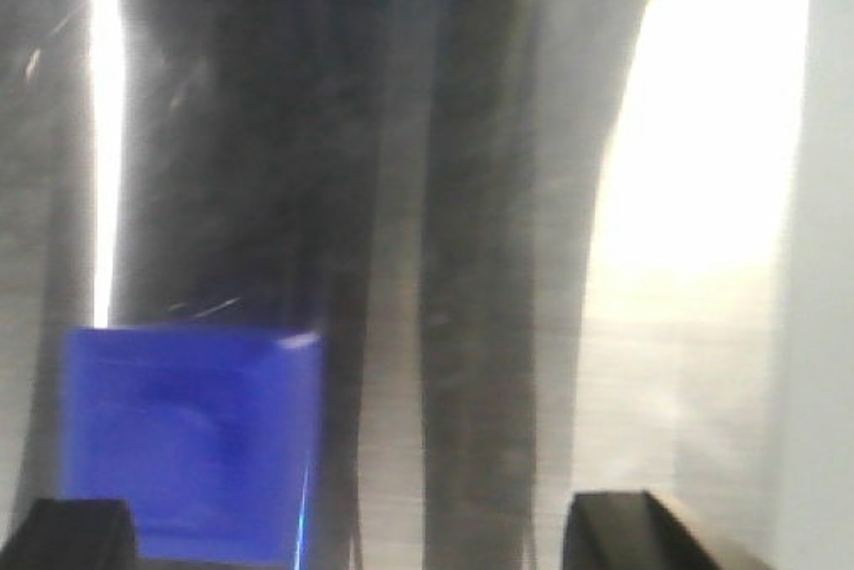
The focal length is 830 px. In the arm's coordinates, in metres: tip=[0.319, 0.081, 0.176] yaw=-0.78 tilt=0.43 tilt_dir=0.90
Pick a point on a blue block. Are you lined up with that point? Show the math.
Blue block: at (190, 422)
Going straight down, the gripper lands at: (361, 453)
Offset right in the image ≈ -0.038 m
Offset up in the image ≈ 0.010 m
Image right, in the arm's axes = (cos(yaw), sin(yaw)) = (cos(-0.78), sin(-0.78)) = (0.711, -0.703)
Image up, in the arm's axes = (-sin(yaw), cos(yaw)) = (0.703, 0.711)
Move = offset right · image right + offset up · image up = -0.038 · (0.711, -0.703) + 0.010 · (0.703, 0.711) = (-0.020, 0.034) m
New position = tip + move = (0.319, 0.081) + (-0.020, 0.034) = (0.299, 0.115) m
Length of the move = √((-0.020)² + 0.034²) = 0.039 m
Lined up (within 0.02 m)? 0.039 ≥ 0.02, so no
